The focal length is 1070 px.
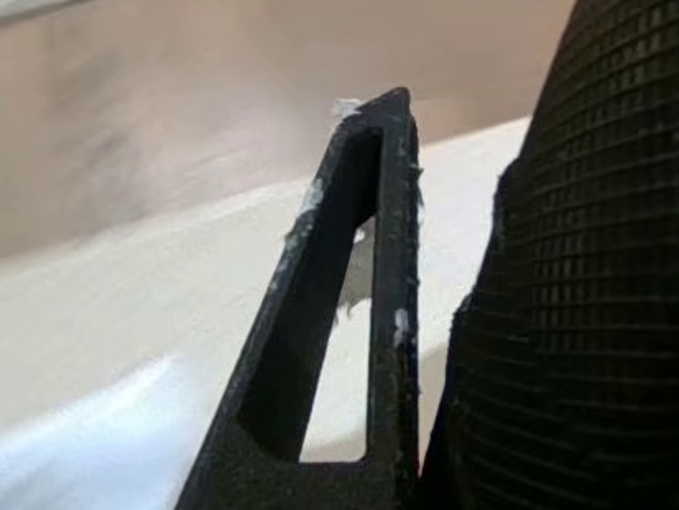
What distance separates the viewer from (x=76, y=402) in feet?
1.736

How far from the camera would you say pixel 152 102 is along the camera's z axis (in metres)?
1.798

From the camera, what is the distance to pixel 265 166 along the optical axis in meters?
1.663

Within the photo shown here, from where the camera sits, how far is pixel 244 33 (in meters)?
1.850

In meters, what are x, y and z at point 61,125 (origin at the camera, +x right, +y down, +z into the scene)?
(-0.458, -0.219, 1.801)

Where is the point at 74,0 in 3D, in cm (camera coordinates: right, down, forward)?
(-47.8, -46.6, 195.2)

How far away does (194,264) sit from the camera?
1.844 feet

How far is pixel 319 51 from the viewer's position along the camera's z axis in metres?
1.802

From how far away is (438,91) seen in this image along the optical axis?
170.1cm

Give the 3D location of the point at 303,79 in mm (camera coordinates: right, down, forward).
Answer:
(-57, -296, 1776)

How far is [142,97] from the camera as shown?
180.6 cm

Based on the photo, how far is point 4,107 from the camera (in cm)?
184.1
